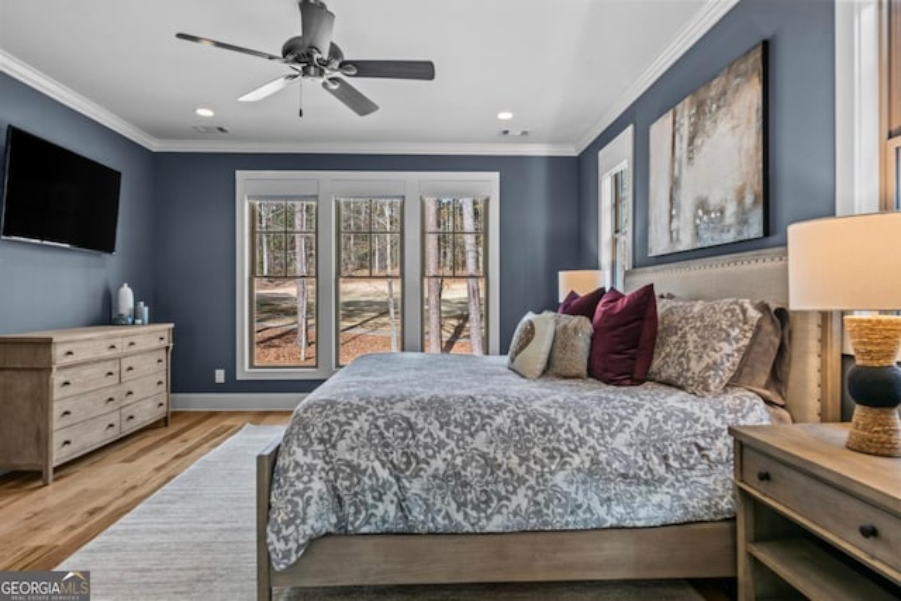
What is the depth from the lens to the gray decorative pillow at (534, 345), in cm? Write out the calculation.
Edges: (547, 311), (529, 379)
True size across the view: about 36.2 cm
Size in pixels = sqrt((547 - 529)^2 + (379 - 311)^2) = 70 px
Focal length: about 460 px
Distance from the camera = focal length * true size / size in pixels = 460 * 36.2 / 70 = 237.9 cm
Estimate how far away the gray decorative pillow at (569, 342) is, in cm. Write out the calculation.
Edges: (573, 315), (566, 378)
True size across the view: about 31.3 cm
Size in pixels = sqrt((573 - 566)^2 + (378 - 315)^2) = 63 px
Distance from the camera = focal length * true size / size in pixels = 460 * 31.3 / 63 = 228.5 cm
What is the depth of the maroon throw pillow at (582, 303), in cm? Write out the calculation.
Edges: (559, 313), (604, 288)
True size across the view: about 29.8 cm
Size in pixels = sqrt((604 - 559)^2 + (313 - 288)^2) = 51 px
Distance from the camera = focal length * true size / size in pixels = 460 * 29.8 / 51 = 268.8 cm
